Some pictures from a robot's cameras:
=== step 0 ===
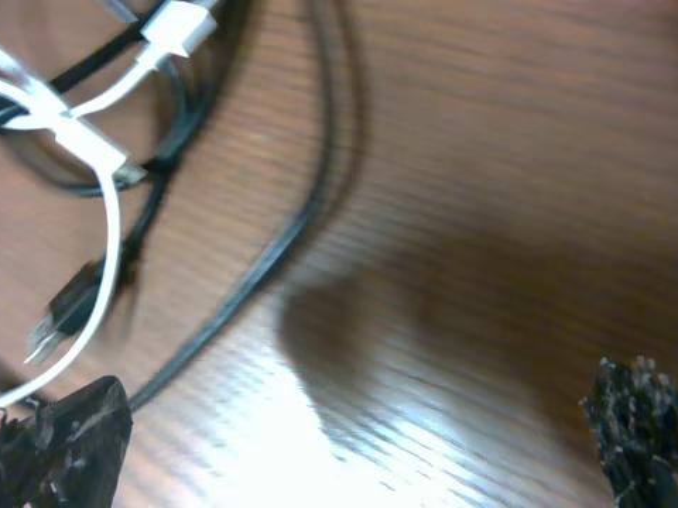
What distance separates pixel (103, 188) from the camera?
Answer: It's 15.3 cm away.
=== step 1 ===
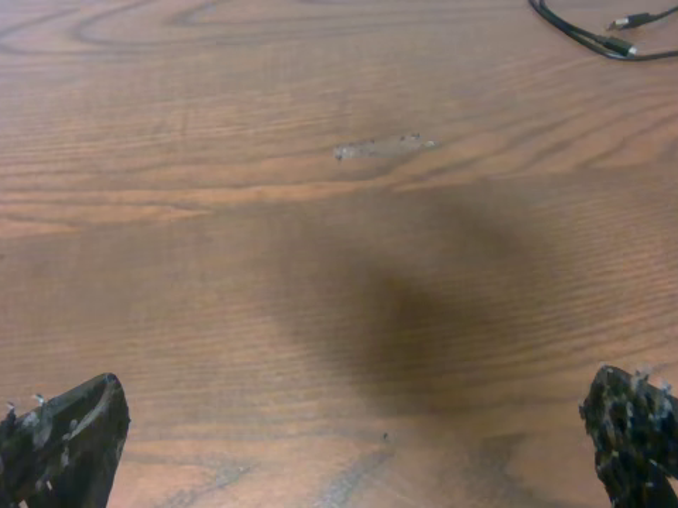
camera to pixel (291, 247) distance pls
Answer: 33.5 cm, roughly.
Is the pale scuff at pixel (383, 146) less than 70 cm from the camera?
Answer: yes
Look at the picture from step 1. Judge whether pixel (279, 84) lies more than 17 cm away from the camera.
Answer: yes
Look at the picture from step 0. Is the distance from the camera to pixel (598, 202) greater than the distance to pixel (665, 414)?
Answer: yes
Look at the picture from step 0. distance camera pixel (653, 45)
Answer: Approximately 10.2 cm.
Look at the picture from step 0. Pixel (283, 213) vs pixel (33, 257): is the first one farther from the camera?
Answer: no
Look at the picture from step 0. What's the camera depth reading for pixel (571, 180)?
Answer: I'd estimate 10.7 cm.
